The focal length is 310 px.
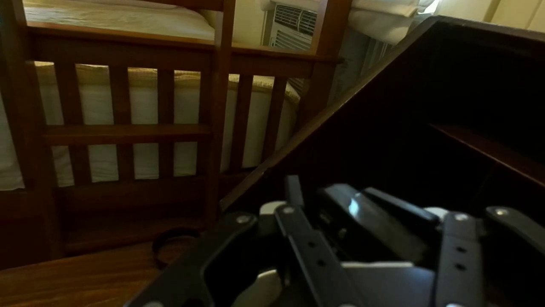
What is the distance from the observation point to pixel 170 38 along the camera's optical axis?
69.4 cm

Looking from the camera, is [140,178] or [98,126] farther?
[140,178]

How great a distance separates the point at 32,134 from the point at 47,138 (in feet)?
0.081

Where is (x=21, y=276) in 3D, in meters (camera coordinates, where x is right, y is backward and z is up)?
(-0.219, -0.271, -0.104)

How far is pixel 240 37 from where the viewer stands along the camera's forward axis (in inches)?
62.48

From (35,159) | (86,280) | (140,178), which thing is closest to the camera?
(86,280)

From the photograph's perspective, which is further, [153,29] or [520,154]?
[153,29]

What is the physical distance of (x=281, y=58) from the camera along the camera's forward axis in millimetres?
801

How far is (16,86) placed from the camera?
1.857 ft

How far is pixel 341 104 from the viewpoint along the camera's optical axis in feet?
1.139

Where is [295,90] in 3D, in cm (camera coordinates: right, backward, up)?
(6.2, -94.3, 19.7)

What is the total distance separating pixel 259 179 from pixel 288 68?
1.790ft

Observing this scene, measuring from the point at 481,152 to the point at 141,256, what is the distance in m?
0.370

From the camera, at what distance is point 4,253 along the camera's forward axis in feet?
2.465

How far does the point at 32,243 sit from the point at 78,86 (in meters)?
0.412

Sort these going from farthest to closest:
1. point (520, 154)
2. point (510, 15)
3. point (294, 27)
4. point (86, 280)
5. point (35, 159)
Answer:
point (294, 27) > point (35, 159) > point (510, 15) > point (520, 154) > point (86, 280)

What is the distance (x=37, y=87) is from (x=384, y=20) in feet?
2.455

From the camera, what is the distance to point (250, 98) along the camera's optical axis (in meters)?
0.832

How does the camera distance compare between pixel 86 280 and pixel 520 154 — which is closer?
pixel 86 280

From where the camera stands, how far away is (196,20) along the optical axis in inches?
76.31

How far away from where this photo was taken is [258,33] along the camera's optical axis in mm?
1371

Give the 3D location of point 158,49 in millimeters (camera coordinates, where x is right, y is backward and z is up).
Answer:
(-253, -680, 230)

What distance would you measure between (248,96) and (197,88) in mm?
134
